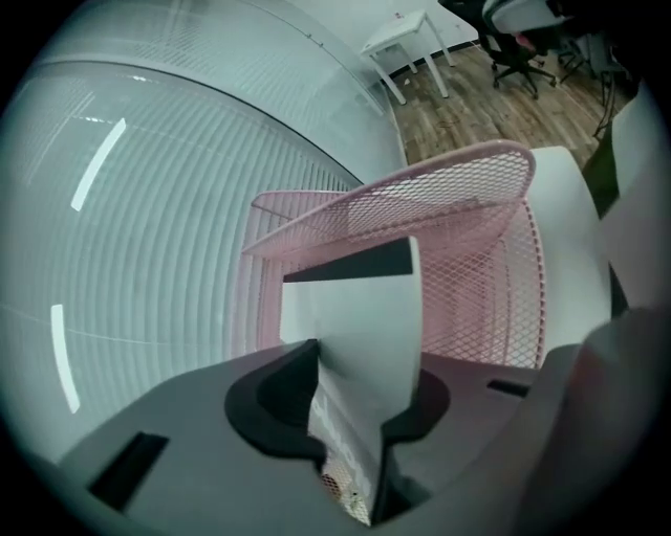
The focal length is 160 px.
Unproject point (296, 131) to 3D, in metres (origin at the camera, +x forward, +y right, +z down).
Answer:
(0.343, -0.100, -0.364)

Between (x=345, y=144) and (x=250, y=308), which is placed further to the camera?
(x=345, y=144)

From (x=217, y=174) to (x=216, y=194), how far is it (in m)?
0.04

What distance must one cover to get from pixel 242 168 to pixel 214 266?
0.20 metres

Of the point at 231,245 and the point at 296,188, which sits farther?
the point at 296,188

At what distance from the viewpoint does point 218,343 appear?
0.22 m

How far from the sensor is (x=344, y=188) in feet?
1.64

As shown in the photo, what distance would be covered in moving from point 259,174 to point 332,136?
35.7cm

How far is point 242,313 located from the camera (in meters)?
0.23

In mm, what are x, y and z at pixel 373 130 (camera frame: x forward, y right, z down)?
(764, 242, -824)

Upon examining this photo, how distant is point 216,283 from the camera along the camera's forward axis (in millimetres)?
227

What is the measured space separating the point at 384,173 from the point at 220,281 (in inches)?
34.64

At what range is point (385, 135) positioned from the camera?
90.0 cm

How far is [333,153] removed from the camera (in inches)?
18.22

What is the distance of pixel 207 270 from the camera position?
21.8 centimetres

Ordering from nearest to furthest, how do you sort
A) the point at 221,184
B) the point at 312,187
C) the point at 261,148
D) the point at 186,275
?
the point at 186,275
the point at 221,184
the point at 261,148
the point at 312,187

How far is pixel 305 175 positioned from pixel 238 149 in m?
0.18

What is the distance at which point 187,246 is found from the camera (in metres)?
0.20

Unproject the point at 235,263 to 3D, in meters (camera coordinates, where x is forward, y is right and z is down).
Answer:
(0.253, -0.172, -0.006)

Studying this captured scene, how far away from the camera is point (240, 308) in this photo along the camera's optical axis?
0.23m

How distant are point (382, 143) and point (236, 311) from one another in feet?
3.68

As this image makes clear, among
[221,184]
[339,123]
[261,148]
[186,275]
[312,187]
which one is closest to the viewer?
[186,275]

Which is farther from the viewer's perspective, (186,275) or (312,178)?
(312,178)
